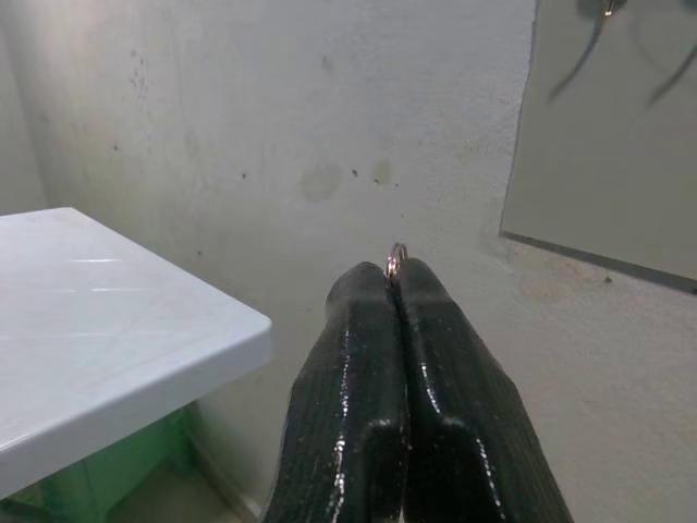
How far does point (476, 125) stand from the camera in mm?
368

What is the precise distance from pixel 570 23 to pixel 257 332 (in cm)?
34.4

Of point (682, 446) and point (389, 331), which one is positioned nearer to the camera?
point (389, 331)

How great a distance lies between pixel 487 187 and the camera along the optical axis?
370mm

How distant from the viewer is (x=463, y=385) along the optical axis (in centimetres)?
6.1

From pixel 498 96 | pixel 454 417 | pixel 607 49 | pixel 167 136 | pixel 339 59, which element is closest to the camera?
pixel 454 417

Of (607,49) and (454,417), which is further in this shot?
(607,49)

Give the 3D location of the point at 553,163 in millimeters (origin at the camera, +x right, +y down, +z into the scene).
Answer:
(151, -68, 322)

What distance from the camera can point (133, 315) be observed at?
1.491ft

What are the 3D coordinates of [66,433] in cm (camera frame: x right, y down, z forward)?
(-19.8, 12.4, 30.9)

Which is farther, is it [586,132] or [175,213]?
[175,213]

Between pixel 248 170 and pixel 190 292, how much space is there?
23.2 centimetres

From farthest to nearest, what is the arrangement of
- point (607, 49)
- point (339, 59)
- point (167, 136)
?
point (167, 136) → point (339, 59) → point (607, 49)

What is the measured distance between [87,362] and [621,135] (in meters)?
0.448

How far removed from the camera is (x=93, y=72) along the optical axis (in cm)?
95.6

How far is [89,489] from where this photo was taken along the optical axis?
0.864m

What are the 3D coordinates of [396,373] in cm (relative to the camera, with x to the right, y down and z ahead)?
(0.7, 1.7, 6.4)

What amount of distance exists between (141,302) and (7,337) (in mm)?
122

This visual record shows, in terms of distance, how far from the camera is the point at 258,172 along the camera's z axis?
631mm

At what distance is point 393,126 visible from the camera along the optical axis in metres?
0.433

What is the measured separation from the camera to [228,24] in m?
0.587

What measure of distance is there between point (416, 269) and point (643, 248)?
0.895 feet

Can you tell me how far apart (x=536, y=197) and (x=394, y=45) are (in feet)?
0.644
